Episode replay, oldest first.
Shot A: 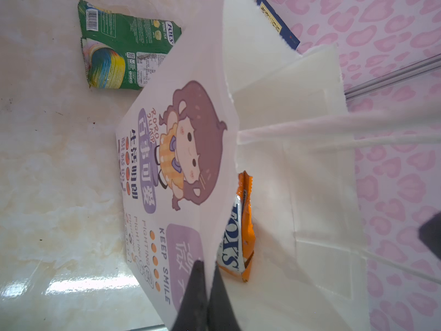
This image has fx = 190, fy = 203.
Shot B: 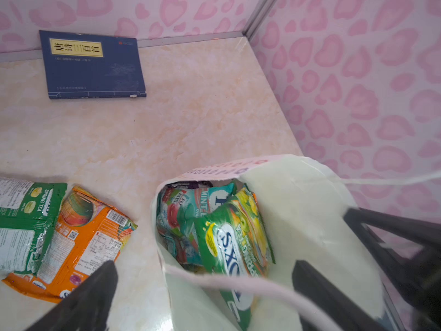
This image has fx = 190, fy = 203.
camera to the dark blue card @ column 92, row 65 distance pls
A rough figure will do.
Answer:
Approximately 372 mm.
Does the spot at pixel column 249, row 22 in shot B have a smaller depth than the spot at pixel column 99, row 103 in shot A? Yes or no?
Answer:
No.
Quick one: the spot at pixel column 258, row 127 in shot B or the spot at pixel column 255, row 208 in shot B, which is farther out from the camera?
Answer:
The spot at pixel column 258, row 127 in shot B.
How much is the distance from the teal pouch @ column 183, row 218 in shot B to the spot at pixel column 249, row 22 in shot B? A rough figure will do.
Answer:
Approximately 639 mm.
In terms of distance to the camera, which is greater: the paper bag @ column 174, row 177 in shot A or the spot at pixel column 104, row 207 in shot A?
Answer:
The spot at pixel column 104, row 207 in shot A.
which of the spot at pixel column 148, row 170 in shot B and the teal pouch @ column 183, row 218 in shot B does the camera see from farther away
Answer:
The spot at pixel column 148, row 170 in shot B.
